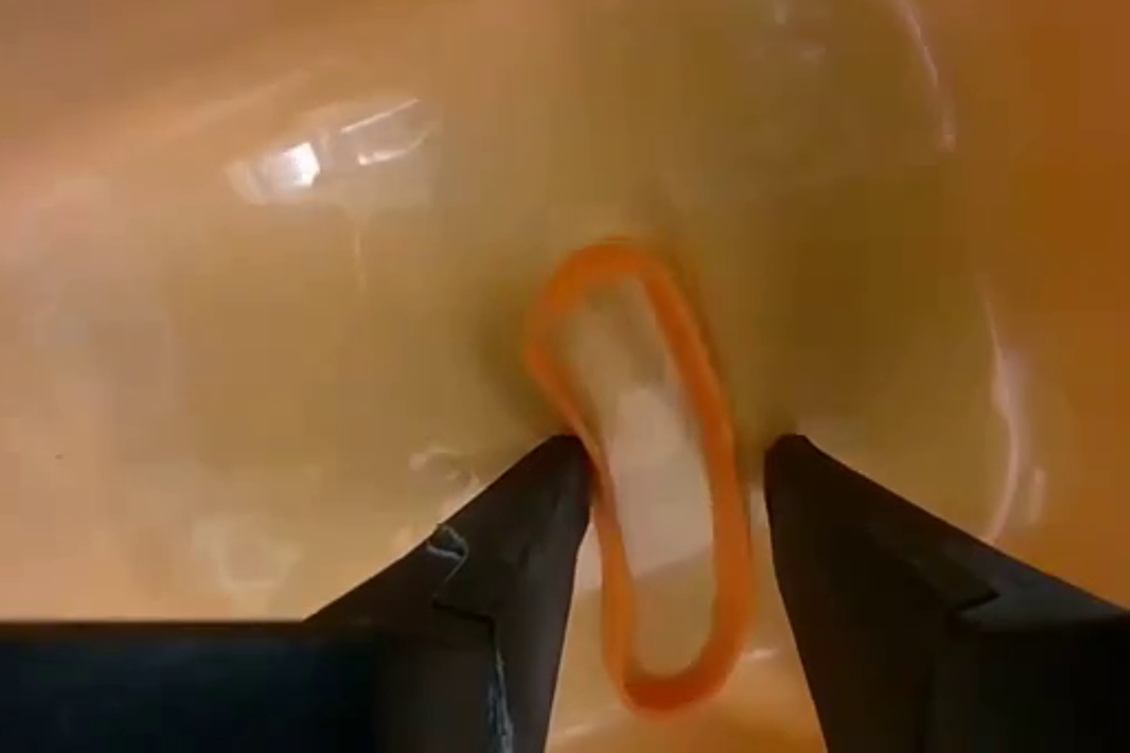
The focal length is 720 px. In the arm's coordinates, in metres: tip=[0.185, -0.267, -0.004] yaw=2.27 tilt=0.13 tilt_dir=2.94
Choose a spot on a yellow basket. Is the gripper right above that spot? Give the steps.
Yellow basket: at (246, 356)
Going straight down, the gripper lands at: (686, 470)
Gap right in the picture: about -0.060 m
Gap up in the picture: about 0.020 m
Picture right, in the arm's axes = (cos(yaw), sin(yaw)) = (cos(2.27), sin(2.27)) = (-0.644, 0.765)
Picture up, in the arm's axes = (-sin(yaw), cos(yaw)) = (-0.765, -0.644)
Move = gap right * picture right + gap up * picture up = -0.060 * (-0.644, 0.765) + 0.020 * (-0.765, -0.644) = (0.023, -0.059) m
Goal = tip + move = (0.185, -0.267) + (0.023, -0.059) = (0.208, -0.326) m
Length of the move = sqrt(0.023^2 + (-0.059)^2) = 0.063 m
Lined up (within 0.02 m)? 0.063 >= 0.02, so no
